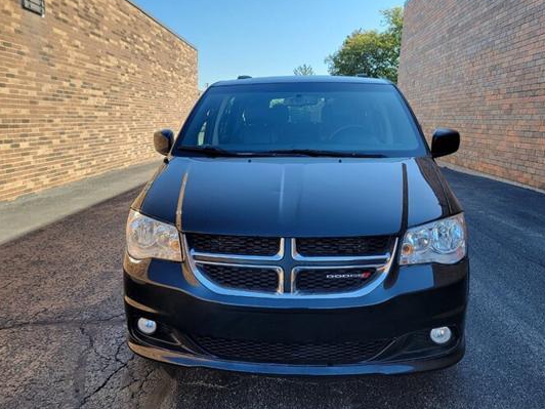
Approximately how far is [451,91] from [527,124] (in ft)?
14.8

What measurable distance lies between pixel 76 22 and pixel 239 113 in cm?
686

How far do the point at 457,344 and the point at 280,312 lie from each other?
88 cm

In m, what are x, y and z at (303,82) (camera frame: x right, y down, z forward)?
(0.25, -0.99, 3.23)

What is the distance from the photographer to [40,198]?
21.8 ft

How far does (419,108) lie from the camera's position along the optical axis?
1544 centimetres

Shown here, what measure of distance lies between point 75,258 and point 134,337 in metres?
2.50

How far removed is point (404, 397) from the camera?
6.64ft

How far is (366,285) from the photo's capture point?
1.73 metres

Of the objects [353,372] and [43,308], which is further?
[43,308]

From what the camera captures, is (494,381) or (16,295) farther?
(16,295)

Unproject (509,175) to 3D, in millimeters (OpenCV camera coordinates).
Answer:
(5133, -618, 8504)

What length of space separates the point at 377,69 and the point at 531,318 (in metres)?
45.0

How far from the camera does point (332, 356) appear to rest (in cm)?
175

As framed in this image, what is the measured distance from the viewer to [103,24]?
30.7ft

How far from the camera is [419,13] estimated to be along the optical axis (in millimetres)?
15664

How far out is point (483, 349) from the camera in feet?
8.05

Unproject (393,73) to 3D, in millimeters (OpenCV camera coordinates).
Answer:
(13160, -14190, 42982)

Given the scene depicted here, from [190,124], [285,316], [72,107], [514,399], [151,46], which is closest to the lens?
[285,316]

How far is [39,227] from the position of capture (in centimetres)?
508

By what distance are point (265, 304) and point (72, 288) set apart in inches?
93.5

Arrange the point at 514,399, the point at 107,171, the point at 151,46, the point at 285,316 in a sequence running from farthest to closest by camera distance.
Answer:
the point at 151,46
the point at 107,171
the point at 514,399
the point at 285,316

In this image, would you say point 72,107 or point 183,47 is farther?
point 183,47
